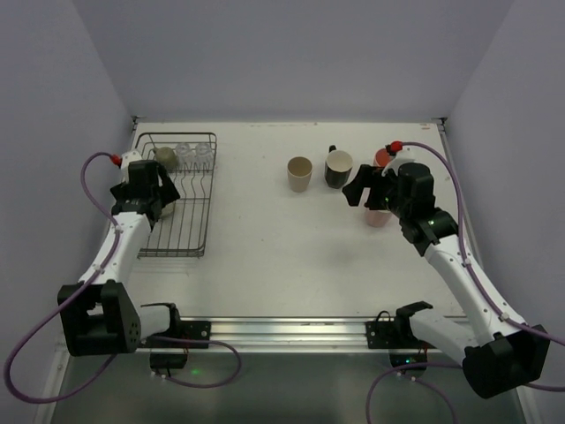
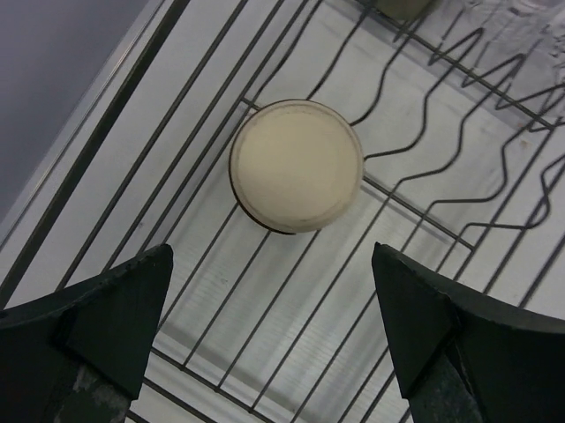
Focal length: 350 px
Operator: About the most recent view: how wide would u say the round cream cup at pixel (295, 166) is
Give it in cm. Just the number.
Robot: 6.3
